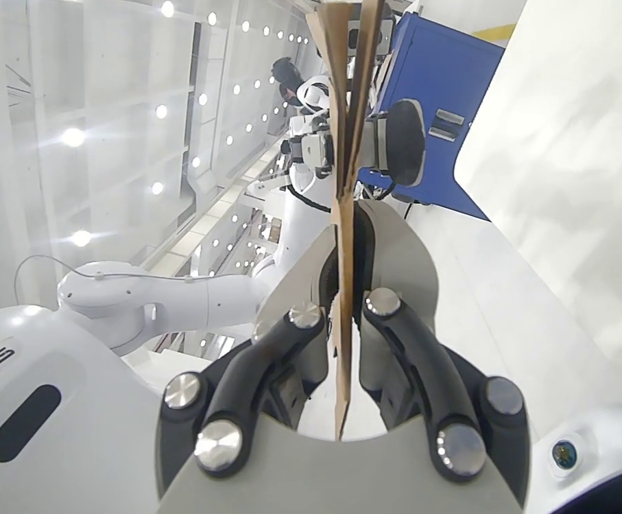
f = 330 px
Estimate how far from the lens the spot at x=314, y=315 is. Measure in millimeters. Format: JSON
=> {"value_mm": 88}
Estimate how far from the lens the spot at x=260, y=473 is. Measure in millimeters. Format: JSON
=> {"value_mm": 60}
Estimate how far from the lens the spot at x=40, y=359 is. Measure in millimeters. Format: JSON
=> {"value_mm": 310}
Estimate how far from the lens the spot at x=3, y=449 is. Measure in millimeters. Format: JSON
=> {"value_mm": 255}
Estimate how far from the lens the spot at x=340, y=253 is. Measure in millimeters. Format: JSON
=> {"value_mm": 109}
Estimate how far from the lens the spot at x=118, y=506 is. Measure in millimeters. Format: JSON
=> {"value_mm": 285}
